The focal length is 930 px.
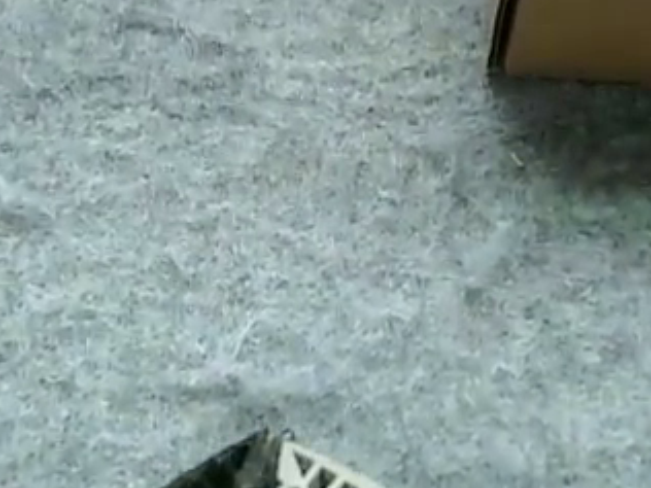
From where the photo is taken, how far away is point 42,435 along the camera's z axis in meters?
0.156

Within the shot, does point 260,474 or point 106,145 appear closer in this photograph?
point 260,474

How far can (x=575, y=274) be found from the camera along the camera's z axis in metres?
0.164

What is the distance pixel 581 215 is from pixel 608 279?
1.3 cm

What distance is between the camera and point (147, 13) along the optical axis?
0.628 feet

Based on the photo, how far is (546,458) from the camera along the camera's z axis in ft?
0.494

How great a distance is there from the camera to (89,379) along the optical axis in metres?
0.159

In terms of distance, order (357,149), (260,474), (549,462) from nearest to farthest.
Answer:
(260,474)
(549,462)
(357,149)

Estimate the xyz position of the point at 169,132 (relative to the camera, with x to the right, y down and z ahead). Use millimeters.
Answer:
(-30, -21, 180)

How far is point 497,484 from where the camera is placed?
0.489 ft

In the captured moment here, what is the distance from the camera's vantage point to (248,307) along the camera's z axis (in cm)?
16.4

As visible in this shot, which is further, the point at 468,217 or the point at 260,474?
the point at 468,217

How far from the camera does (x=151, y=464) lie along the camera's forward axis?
15.3cm

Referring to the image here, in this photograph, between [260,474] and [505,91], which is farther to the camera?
[505,91]

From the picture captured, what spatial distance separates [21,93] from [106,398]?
0.214 ft

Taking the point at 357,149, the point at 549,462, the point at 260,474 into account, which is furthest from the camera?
the point at 357,149

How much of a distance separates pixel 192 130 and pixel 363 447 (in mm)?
69

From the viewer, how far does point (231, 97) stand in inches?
7.17

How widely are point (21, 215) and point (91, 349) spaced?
0.031 meters

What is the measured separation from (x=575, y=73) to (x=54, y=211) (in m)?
0.101

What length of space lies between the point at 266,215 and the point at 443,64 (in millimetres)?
46

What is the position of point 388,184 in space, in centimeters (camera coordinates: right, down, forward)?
(1.2, -1.1, 17.3)

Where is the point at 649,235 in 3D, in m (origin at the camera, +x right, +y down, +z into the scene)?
(0.058, -0.001, 0.166)
